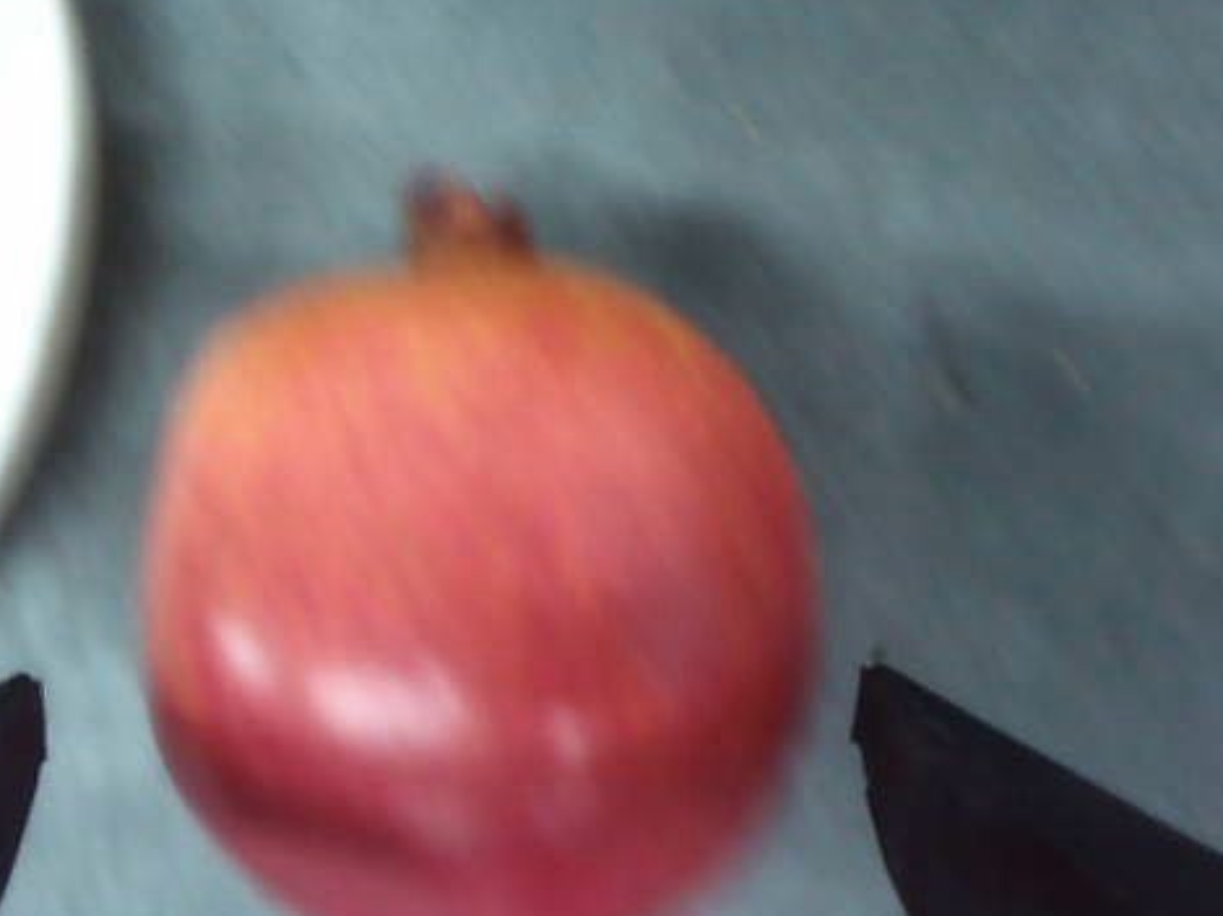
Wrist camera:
The pomegranate at [477, 568] is roughly 0.08 m across.
The distance between the lens and the pomegranate at [477, 568] is 0.11 m.
